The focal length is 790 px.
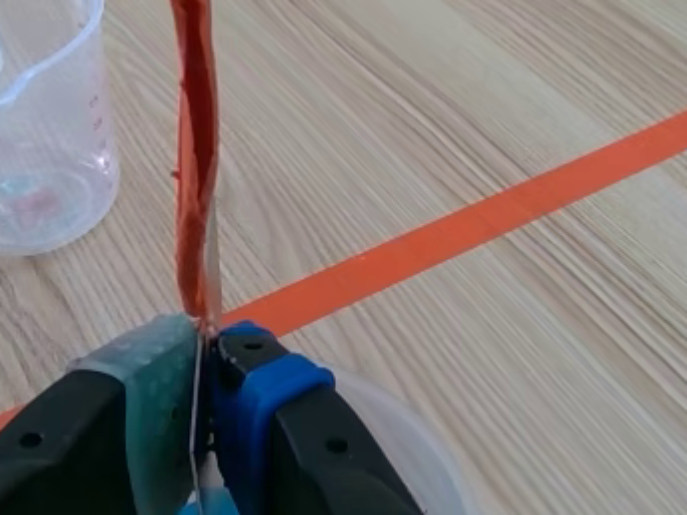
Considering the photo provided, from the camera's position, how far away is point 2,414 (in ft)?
0.848

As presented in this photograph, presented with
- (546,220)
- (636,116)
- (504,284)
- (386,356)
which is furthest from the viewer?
(636,116)

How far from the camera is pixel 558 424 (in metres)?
0.264

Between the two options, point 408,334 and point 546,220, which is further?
point 546,220

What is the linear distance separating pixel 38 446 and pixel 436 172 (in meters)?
0.279

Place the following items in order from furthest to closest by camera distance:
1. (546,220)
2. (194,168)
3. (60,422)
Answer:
(546,220) > (194,168) > (60,422)

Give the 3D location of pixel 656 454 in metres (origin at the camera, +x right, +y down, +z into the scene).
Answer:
(0.102, 0.065, 0.258)

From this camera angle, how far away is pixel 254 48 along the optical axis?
0.405 metres

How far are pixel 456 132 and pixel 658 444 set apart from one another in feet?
0.542

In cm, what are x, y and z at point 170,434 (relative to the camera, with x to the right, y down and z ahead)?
(-2.5, 2.6, 11.1)

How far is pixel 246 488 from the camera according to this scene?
10.4 cm

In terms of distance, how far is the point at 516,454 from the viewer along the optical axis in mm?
256

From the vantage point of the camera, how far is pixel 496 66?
1.307 feet

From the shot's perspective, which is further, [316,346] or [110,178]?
[110,178]

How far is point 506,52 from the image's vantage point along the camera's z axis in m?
0.406

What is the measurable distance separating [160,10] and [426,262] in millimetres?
222

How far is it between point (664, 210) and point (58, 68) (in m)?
0.241

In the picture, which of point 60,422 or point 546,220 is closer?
point 60,422

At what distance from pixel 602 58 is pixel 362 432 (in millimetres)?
355

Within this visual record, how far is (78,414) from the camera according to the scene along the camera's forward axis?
0.089 meters

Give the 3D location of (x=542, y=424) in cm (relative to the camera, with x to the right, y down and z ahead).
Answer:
(6.6, 5.6, 26.4)

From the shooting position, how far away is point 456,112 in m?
0.374

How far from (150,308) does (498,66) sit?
0.700ft
